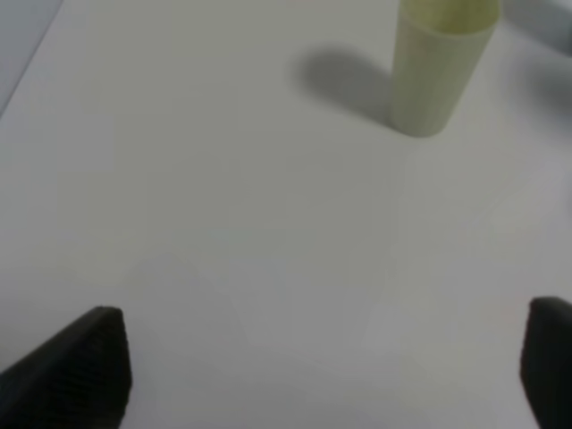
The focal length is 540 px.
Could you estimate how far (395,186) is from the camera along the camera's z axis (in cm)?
37.8

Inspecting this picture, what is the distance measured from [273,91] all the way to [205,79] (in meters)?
0.056

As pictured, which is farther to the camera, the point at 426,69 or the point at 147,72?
the point at 147,72

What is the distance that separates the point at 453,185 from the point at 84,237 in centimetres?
24.9

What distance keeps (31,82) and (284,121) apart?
0.661ft

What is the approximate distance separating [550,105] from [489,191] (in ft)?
0.339

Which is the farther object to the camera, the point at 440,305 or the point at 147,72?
the point at 147,72

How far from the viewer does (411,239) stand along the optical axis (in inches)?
13.91

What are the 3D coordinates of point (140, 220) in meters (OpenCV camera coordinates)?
(-0.098, 0.002, 0.354)

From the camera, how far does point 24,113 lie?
0.408m

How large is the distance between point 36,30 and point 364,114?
0.274 meters

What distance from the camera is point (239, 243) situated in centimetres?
34.6

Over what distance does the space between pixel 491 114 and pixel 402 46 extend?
0.127m

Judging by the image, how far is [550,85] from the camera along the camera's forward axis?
1.427 ft

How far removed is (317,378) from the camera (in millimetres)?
295

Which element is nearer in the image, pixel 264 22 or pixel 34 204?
pixel 34 204

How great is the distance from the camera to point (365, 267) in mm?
339

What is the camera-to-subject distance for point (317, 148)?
1.299 ft

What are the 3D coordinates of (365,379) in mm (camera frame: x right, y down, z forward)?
(41, 88, 295)

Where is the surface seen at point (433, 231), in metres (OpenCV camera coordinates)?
(0.093, 0.009, 0.357)

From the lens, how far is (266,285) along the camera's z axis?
1.078ft
